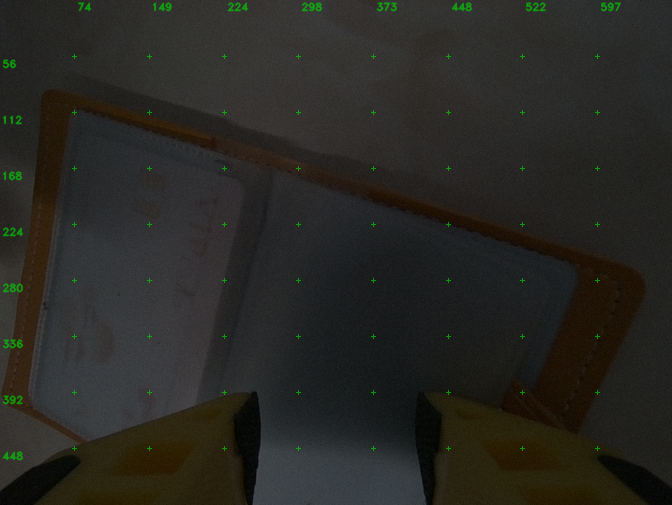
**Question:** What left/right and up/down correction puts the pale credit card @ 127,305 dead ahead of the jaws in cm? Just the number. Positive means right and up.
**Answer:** -5.9, 1.0

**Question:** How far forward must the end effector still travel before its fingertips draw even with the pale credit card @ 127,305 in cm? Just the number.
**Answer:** 2.9

